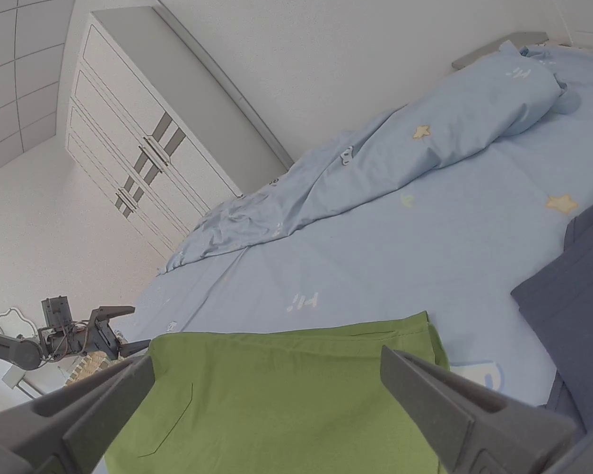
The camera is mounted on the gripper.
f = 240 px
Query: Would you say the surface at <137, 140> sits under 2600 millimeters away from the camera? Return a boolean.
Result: True
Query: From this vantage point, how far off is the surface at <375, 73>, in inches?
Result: About 44.8 inches.
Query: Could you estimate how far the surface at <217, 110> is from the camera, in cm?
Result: 136.6 centimeters from the camera.
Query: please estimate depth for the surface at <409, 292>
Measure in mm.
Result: 249 millimeters from the camera.
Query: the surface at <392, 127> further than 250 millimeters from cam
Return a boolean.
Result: True
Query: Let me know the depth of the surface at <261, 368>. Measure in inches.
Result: The surface at <261, 368> sits about 10.3 inches away.
